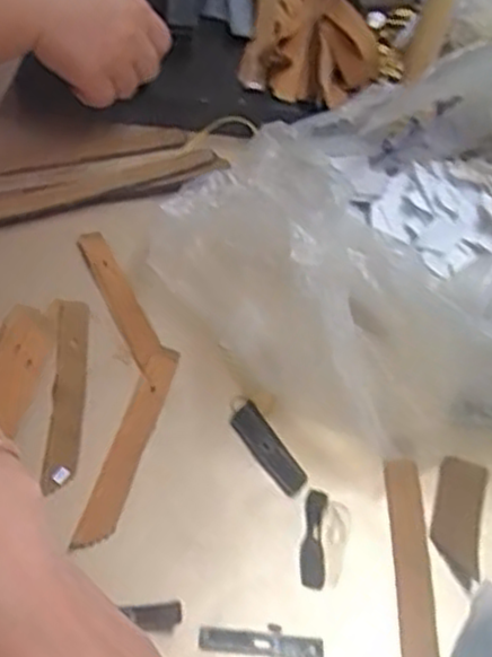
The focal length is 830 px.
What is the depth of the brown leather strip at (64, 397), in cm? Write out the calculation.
Opposite edges: (76, 301), (58, 490)
True span ≈ 10.3 cm
Apparent span = √((76 - 58)² + (490 - 301)²) = 190 px
Depth = focal length · true span / apparent span = 830 · 10.3 / 190 = 45.0 cm
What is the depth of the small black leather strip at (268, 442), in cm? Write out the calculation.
Opposite edges: (235, 406), (299, 493)
True span ≈ 5.6 cm
Apparent span = √((299 - 235)² + (493 - 406)²) = 108 px
Depth = focal length · true span / apparent span = 830 · 5.6 / 108 = 43.0 cm
